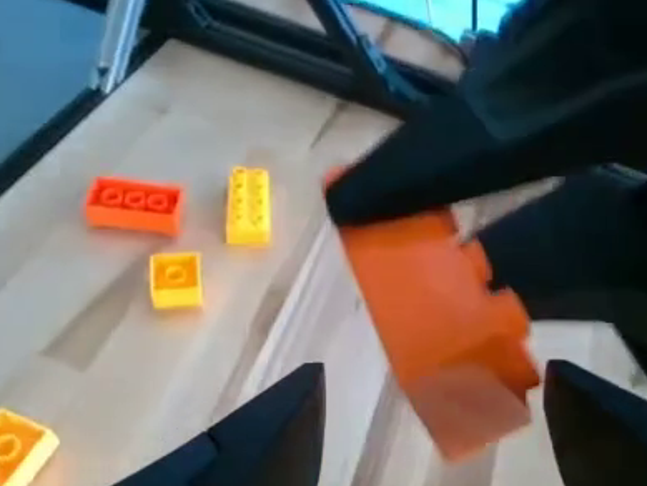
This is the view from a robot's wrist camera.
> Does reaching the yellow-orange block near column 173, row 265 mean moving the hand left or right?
left
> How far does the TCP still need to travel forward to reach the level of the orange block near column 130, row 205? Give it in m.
0.290 m
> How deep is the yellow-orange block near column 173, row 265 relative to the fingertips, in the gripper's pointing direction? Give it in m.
0.257 m
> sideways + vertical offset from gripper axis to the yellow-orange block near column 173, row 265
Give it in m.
0.160 m left, 0.059 m down
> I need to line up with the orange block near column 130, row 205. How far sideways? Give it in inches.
7.9 in left
